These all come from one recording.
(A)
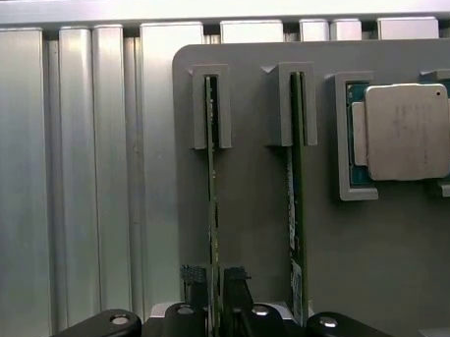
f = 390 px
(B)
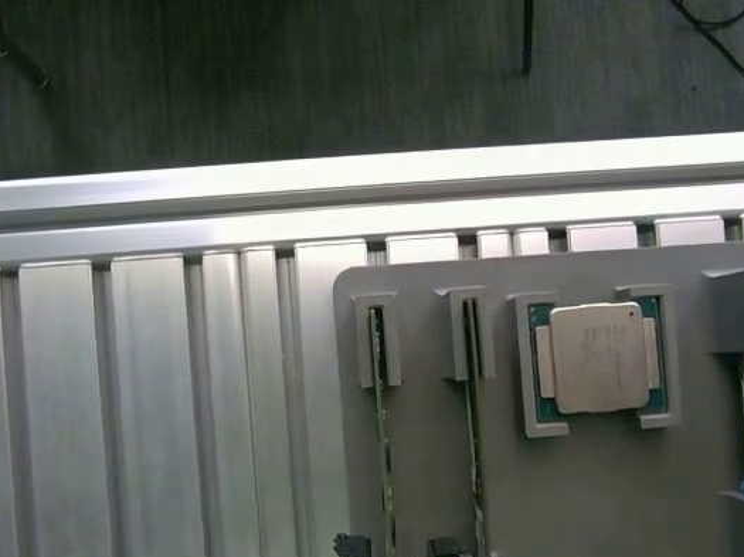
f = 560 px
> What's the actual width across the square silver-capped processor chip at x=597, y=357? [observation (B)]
About 4 centimeters.
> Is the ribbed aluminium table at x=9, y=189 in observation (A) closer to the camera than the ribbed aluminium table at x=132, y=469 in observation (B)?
Yep.
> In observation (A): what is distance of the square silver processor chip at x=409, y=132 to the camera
About 17 centimeters.
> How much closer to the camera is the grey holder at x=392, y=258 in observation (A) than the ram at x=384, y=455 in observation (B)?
3 centimeters.
